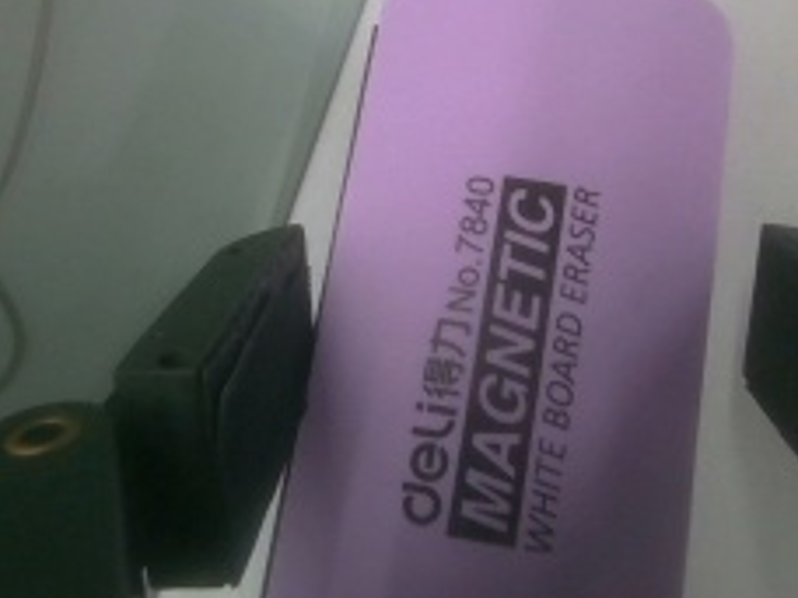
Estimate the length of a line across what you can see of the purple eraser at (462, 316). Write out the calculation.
Actual size ≈ 4.9 cm
Endpoints: (325, 300), (701, 344)
Apparent size = √((701 - 325)² + (344 - 300)²) = 379 px
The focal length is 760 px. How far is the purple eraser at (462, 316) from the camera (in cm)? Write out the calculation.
Depth = focal length × actual size / apparent size = 760 × 4.9 / 379 = 9.8 cm
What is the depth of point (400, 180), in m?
0.102
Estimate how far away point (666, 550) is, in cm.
9.3
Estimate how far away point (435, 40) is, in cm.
10.6
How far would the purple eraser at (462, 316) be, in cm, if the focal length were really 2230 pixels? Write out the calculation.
Depth = focal length × actual size / apparent size = 2230 × 4.9 / 379 = 28.8 cm
